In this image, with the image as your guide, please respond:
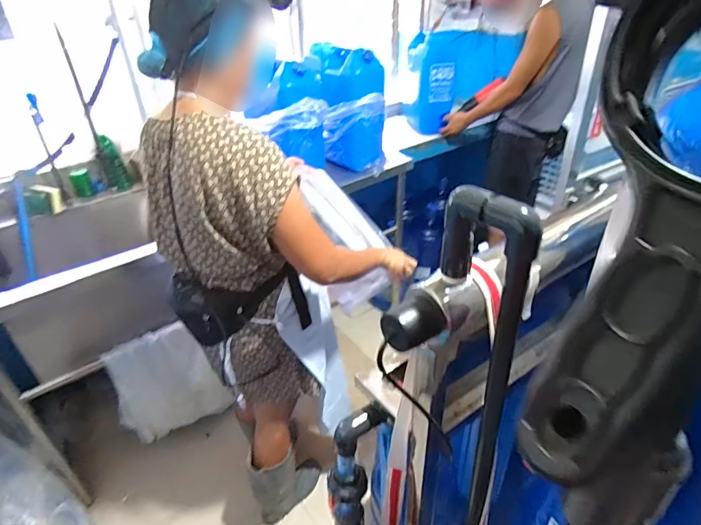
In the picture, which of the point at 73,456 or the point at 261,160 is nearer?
the point at 261,160

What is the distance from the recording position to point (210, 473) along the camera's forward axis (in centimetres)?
153.5

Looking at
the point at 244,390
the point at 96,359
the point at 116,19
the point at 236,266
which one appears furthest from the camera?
the point at 116,19

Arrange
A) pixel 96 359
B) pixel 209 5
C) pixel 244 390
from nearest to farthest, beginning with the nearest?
1. pixel 209 5
2. pixel 244 390
3. pixel 96 359

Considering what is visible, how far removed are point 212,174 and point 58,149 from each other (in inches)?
40.49

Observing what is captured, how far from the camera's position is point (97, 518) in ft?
4.465

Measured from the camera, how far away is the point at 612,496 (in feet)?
0.943

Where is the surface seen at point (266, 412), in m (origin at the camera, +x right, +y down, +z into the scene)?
(-0.222, 0.398, 1.157)

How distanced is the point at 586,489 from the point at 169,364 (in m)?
1.297

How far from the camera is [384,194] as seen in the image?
8.067 feet

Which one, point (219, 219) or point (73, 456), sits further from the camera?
point (73, 456)

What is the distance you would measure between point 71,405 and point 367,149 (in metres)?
1.434

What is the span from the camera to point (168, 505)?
1.446 meters

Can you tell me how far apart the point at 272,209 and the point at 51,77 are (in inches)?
48.16

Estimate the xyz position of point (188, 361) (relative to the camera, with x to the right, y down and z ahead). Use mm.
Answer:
(-515, 315, 1390)

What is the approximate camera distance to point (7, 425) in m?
1.190

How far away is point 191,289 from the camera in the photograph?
945 millimetres

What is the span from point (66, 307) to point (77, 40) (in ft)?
2.728

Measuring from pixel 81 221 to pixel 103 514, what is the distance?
3.097 feet

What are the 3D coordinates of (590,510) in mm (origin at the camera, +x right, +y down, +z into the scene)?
(164, 169, 299)

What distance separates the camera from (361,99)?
4.750ft

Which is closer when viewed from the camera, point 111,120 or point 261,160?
point 261,160

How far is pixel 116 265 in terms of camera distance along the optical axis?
127.6 centimetres
